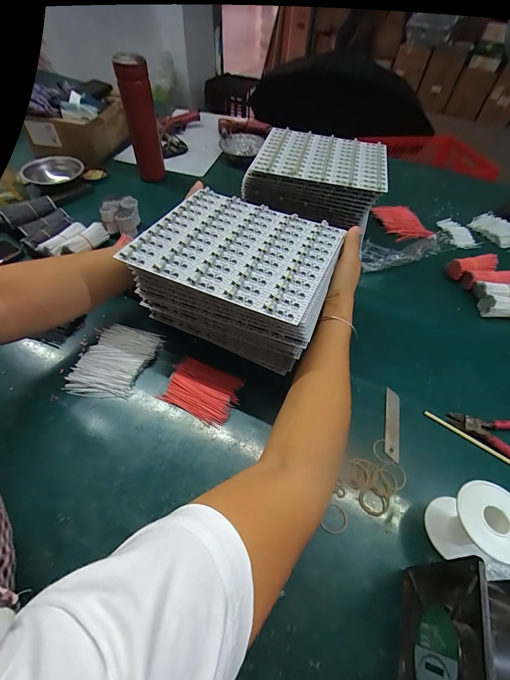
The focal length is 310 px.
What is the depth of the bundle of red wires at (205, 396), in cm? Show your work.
Endpoints: (171, 375), (231, 407)
Physical size ≈ 9.3 cm
Size in the image = √((231 − 171)² + (407 − 375)²) = 68 px
Distance from the camera = focal length × physical size ÷ size in the image = 310 × 9.3 ÷ 68 = 42.4 cm
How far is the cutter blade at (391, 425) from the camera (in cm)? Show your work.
Endpoints: (392, 389), (392, 460)
Physical size ≈ 9.3 cm
Size in the image = 460 − 389 = 71 px
Distance from the camera = focal length × physical size ÷ size in the image = 310 × 9.3 ÷ 71 = 40.6 cm
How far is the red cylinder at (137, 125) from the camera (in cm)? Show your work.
Endpoints: (127, 53), (157, 182)
Physical size ≈ 30.3 cm
Size in the image = √((157 − 127)² + (182 − 53)²) = 132 px
Distance from the camera = focal length × physical size ÷ size in the image = 310 × 30.3 ÷ 132 = 71.2 cm
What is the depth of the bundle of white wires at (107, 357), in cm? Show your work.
Endpoints: (63, 389), (163, 340)
Physical size ≈ 15.8 cm
Size in the image = √((163 − 63)² + (389 − 340)²) = 111 px
Distance from the camera = focal length × physical size ÷ size in the image = 310 × 15.8 ÷ 111 = 44.1 cm
